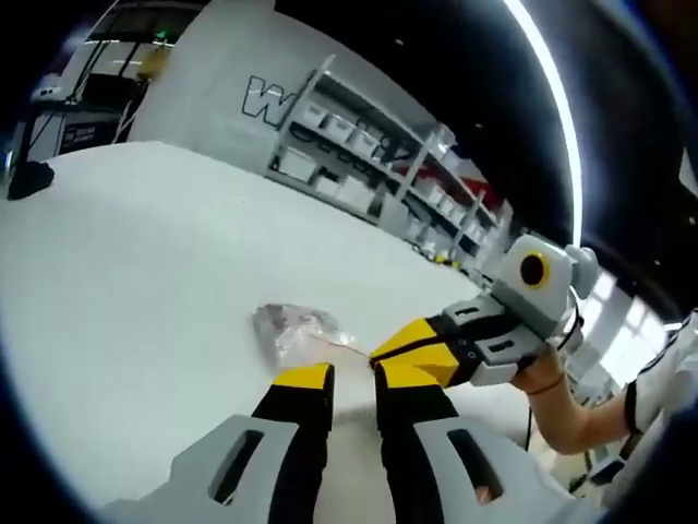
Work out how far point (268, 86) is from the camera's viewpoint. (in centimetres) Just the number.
197.8

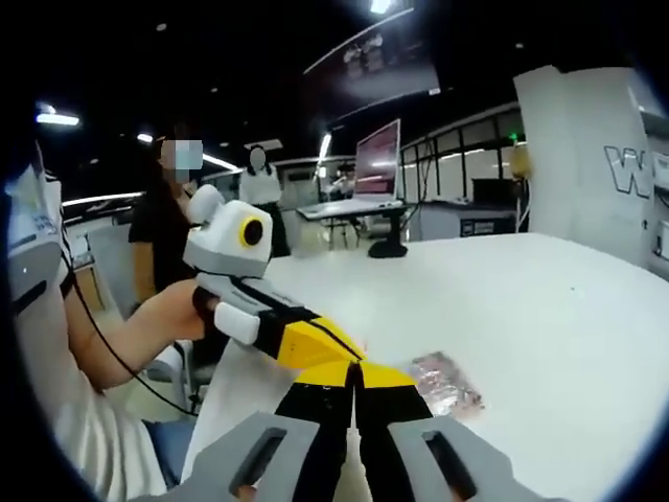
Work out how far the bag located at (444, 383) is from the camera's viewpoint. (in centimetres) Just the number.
16.3

